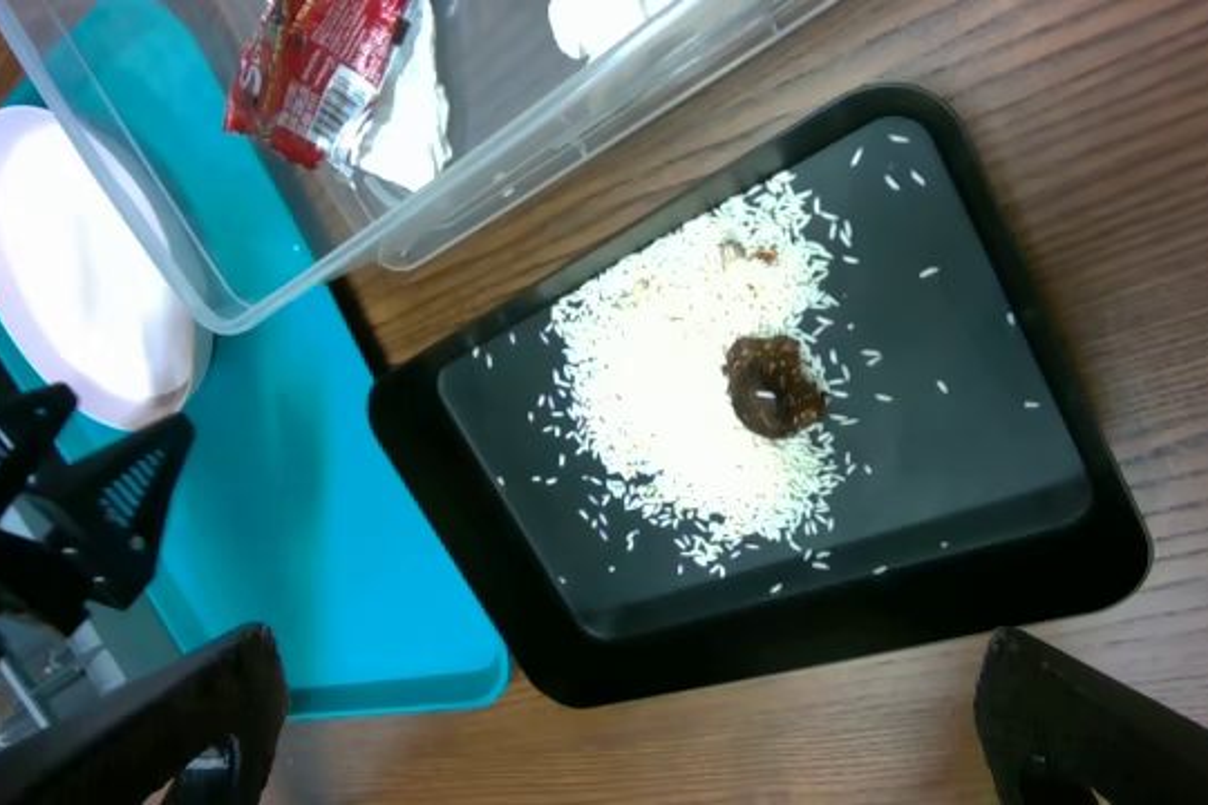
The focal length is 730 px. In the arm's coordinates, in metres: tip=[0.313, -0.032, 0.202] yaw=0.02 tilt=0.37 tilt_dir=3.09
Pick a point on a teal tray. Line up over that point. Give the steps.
Teal tray: pixel (303, 551)
Where the gripper would land: (831, 292)
Gap right in the image: about -0.304 m
Gap up in the image: about -0.197 m
Image right, in the arm's axes = (cos(yaw), sin(yaw)) = (cos(0.02), sin(0.02)) = (1.000, 0.020)
Image up, in the arm's axes = (-sin(yaw), cos(yaw)) = (-0.020, 1.000)
Move = gap right * image right + gap up * image up = -0.304 * (1.000, 0.020) + (-0.197) * (-0.020, 1.000) = (-0.300, -0.203) m
Target = tip + move = (0.313, -0.032) + (-0.300, -0.203) = (0.013, -0.235) m
Length of the move = sqrt((-0.300)^2 + (-0.203)^2) = 0.362 m
Lined up before the move (within 0.02 m)? 0.362 >= 0.02, so no
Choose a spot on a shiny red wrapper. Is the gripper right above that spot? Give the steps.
Shiny red wrapper: pixel (307, 81)
Where the gripper would land: (831, 292)
Gap right in the image: about -0.200 m
Gap up in the image: about 0.074 m
Image right, in the arm's axes = (cos(yaw), sin(yaw)) = (cos(0.02), sin(0.02)) = (1.000, 0.020)
Image up, in the arm's axes = (-sin(yaw), cos(yaw)) = (-0.020, 1.000)
Move = gap right * image right + gap up * image up = -0.200 * (1.000, 0.020) + 0.074 * (-0.020, 1.000) = (-0.201, 0.070) m
Target = tip + move = (0.313, -0.032) + (-0.201, 0.070) = (0.112, 0.038) m
Length of the move = sqrt((-0.201)^2 + 0.070^2) = 0.213 m
Lined up (within 0.02 m)? 0.213 >= 0.02, so no
